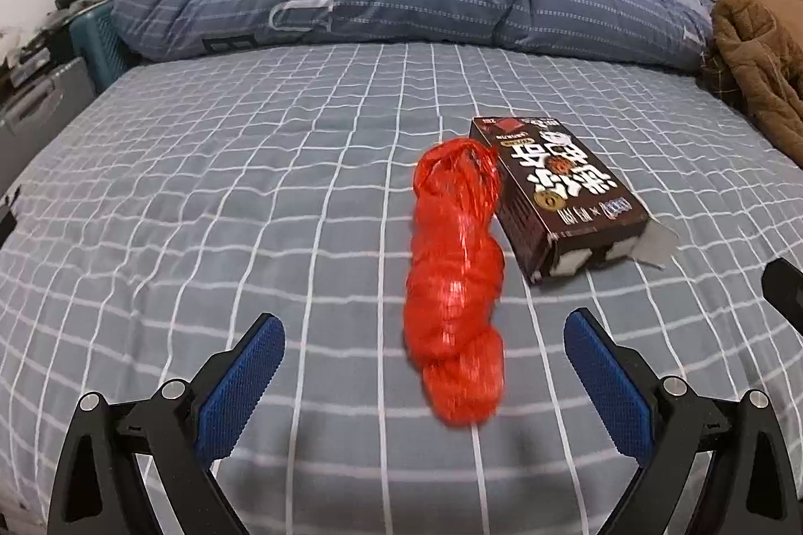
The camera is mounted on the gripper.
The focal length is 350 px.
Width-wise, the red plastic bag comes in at 2.0 inches.
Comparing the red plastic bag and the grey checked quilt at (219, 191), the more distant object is the grey checked quilt.
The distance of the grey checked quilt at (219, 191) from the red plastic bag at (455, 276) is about 9.6 inches.
